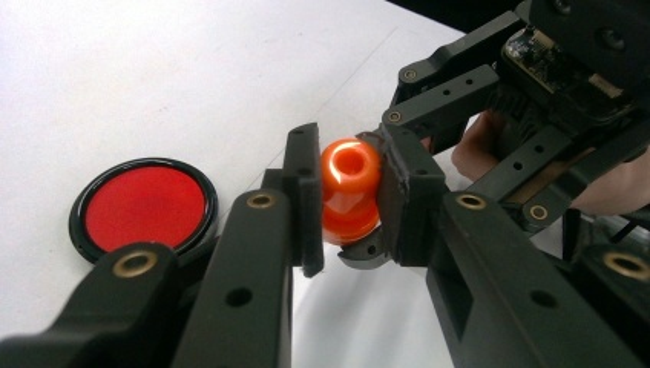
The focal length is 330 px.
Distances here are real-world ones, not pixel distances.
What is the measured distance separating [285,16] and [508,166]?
0.304m

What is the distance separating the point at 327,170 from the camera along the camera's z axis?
9.9cm

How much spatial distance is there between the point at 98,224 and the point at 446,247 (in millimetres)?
161

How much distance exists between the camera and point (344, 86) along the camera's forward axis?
291mm

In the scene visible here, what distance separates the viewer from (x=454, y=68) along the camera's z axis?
144mm

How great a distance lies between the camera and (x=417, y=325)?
0.571ft

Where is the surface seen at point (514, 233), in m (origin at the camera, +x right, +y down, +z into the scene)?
(0.036, 0.010, 0.064)

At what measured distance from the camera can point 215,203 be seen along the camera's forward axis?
18.0cm

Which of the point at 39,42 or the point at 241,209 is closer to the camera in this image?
the point at 241,209

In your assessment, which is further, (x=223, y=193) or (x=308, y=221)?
(x=223, y=193)

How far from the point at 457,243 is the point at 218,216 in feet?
0.492

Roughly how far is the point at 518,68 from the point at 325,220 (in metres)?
0.096

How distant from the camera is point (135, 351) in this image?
47 mm

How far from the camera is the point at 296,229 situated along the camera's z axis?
3.20 inches

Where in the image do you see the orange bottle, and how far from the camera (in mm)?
[350, 195], 99 mm

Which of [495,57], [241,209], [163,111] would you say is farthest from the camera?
[163,111]

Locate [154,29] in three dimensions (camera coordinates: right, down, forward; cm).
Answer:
(-14.8, -13.3, 28.5)

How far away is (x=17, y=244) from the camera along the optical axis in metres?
0.158
